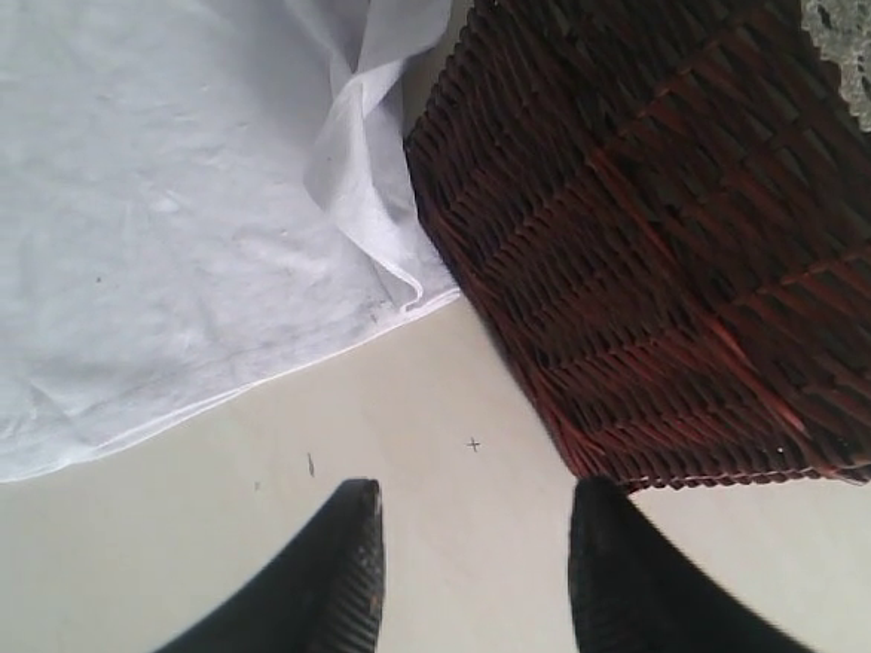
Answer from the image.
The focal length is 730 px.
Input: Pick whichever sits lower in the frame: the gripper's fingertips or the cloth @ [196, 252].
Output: In the frame, the gripper's fingertips appear lower than the cloth @ [196, 252].
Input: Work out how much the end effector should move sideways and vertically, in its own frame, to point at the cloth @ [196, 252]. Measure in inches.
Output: Move the gripper 6.4 in to the left and 1.5 in down.
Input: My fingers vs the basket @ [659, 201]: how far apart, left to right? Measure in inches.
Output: Estimate: 3.1 in to the right.
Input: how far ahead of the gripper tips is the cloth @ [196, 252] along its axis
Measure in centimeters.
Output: About 33.1 cm.
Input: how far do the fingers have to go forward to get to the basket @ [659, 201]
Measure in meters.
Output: Around 0.205 m to go.
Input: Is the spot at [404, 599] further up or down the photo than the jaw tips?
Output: In the photo, the spot at [404, 599] appears further down.
